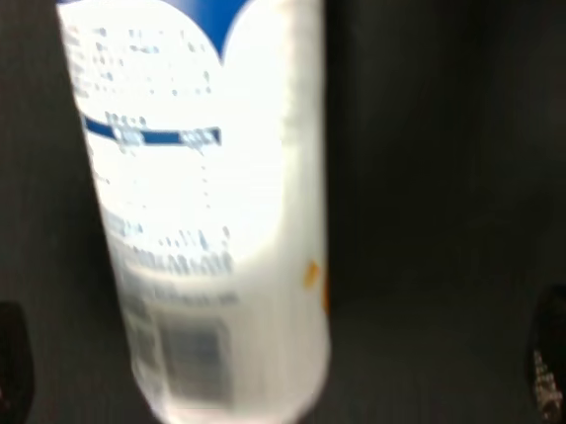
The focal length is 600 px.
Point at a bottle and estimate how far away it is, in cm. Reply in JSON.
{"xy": [194, 46], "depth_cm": 9.7}
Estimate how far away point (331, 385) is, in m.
0.19
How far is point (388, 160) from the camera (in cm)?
15.9
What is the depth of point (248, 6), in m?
0.10
